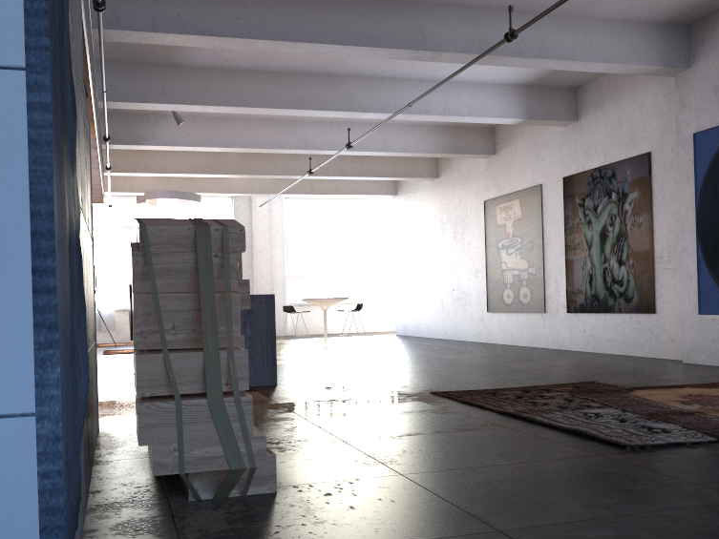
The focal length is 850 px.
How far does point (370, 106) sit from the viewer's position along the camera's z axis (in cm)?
1180

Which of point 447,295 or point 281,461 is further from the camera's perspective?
point 447,295

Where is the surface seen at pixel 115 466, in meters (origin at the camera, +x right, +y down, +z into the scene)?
(-1.31, 1.06, 4.57)

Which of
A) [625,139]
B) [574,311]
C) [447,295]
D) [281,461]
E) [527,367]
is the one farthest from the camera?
[447,295]

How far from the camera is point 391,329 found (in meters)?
23.9

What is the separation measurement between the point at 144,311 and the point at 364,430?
222 cm

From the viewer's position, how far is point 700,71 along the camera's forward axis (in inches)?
380

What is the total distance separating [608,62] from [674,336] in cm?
351

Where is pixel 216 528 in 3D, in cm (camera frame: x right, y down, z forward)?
(-55, 99, 322)

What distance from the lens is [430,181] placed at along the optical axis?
18.8m

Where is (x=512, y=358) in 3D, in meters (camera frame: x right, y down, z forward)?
(2.13, 1.24, 11.69)

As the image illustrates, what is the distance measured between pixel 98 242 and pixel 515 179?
11.6m

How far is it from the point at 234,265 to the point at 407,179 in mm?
14693

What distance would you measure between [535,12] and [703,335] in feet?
13.6

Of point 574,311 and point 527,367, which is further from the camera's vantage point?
point 574,311

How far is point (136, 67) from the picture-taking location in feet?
36.0

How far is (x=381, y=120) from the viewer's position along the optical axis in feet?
48.2

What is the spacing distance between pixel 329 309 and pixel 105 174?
8475mm

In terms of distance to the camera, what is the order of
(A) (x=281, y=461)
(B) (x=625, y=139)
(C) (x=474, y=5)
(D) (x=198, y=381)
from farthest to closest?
(B) (x=625, y=139) → (C) (x=474, y=5) → (A) (x=281, y=461) → (D) (x=198, y=381)

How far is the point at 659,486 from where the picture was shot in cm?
362

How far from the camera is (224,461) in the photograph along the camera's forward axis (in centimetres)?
351

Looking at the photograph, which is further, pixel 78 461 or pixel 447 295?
pixel 447 295

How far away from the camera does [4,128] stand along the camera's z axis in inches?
68.6
